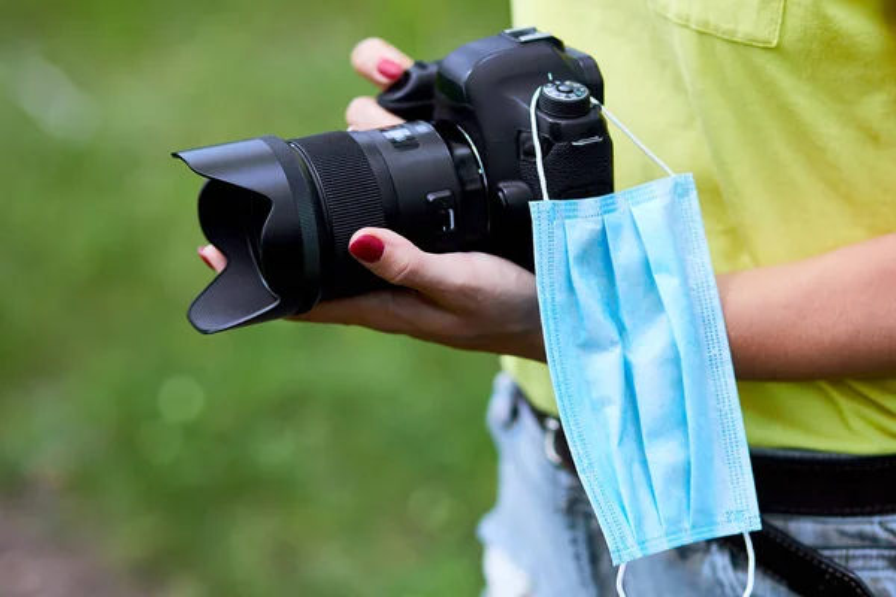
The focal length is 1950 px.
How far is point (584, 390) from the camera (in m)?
0.890
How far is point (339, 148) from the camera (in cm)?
94.4
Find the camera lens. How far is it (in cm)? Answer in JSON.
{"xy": [324, 209], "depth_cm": 92.3}
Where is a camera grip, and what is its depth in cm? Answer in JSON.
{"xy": [572, 170], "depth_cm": 91.0}
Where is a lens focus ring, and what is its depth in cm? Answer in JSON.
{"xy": [344, 200], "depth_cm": 92.8}
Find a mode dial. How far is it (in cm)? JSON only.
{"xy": [565, 99], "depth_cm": 90.4}
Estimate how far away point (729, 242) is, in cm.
93.5
